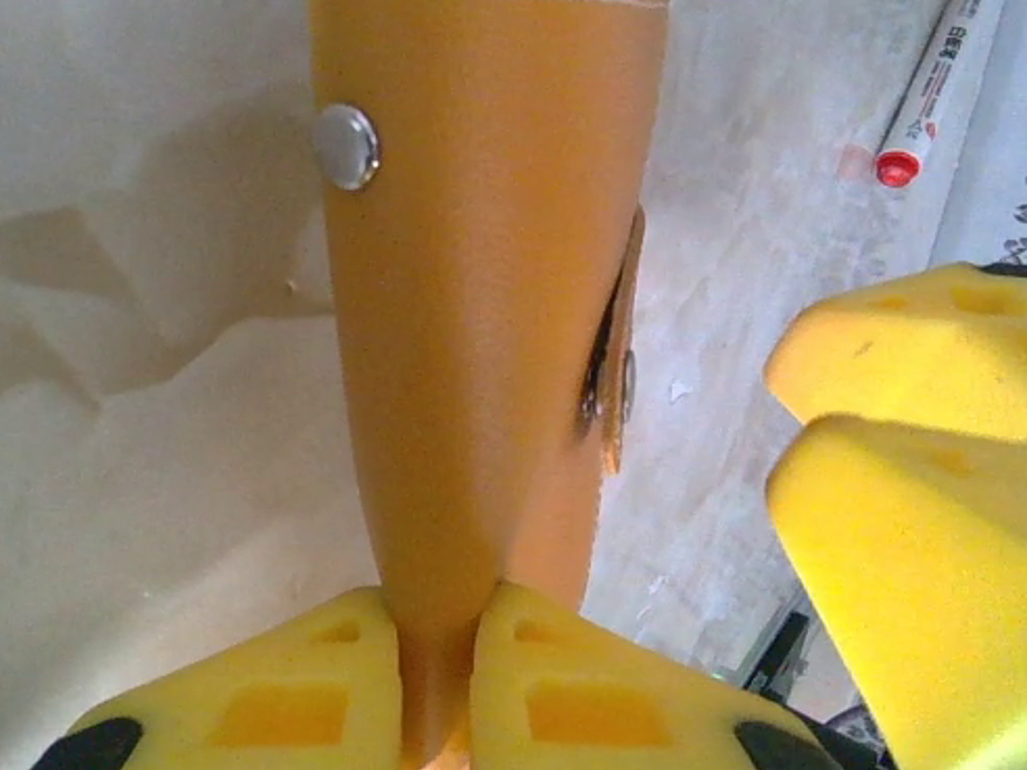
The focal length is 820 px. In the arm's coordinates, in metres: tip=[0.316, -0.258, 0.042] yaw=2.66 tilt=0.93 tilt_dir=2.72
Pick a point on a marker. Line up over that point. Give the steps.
Marker: at (965, 36)
Going straight down, the gripper lands at: (278, 546)
Gap right in the picture ≈ 0.366 m
Gap up in the picture ≈ 0.051 m
Picture right, in the arm's axes = (cos(yaw), sin(yaw)) = (cos(2.66), sin(2.66)) = (-0.886, 0.463)
Picture up, in the arm's axes = (-sin(yaw), cos(yaw)) = (-0.463, -0.886)
Move = gap right × picture right + gap up × picture up = 0.366 × (-0.886, 0.463) + 0.051 × (-0.463, -0.886) = (-0.348, 0.124) m
Goal = tip + move = (0.316, -0.258) + (-0.348, 0.124) = (-0.032, -0.134) m
Length of the move = √((-0.348)² + 0.124²) = 0.369 m
Lined up before the move (within 0.02 m)? 0.369 ≥ 0.02, so no
